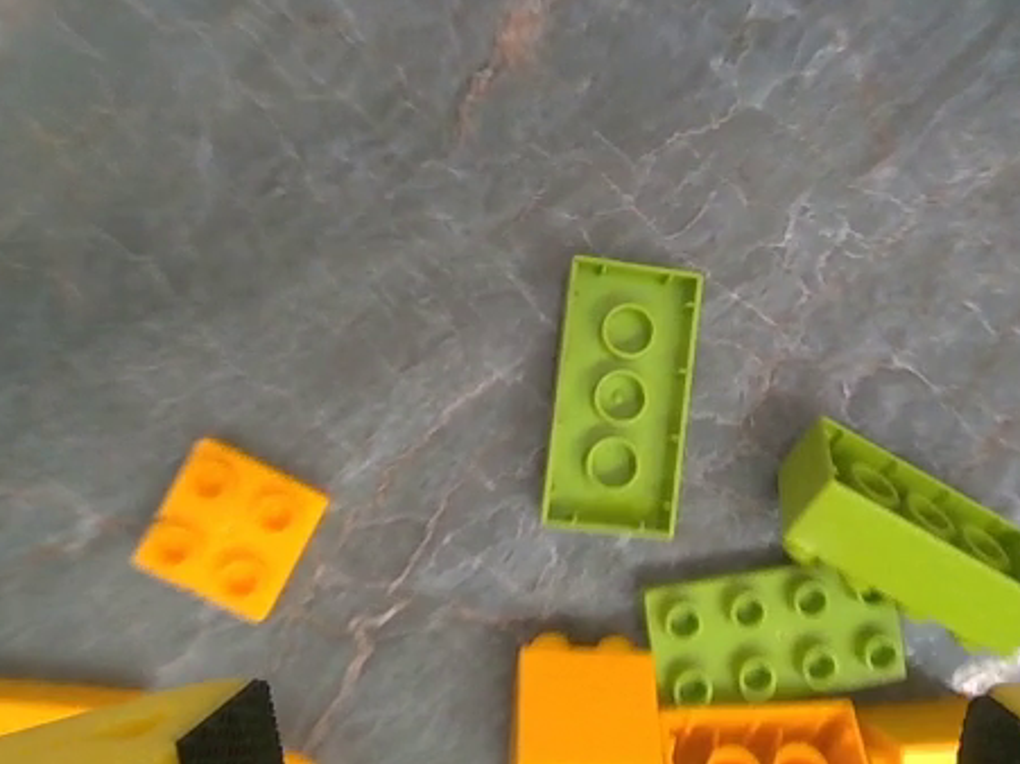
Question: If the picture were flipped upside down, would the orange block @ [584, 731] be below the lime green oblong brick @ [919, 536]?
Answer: no

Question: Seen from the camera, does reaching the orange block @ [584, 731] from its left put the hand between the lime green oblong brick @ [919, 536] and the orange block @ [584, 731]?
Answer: no

